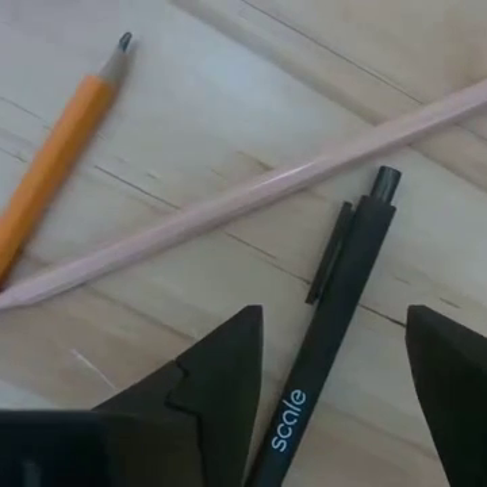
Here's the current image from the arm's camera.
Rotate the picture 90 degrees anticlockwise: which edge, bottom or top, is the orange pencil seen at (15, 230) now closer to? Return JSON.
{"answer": "bottom"}
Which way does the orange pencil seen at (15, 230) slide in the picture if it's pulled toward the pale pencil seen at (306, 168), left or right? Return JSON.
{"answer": "right"}
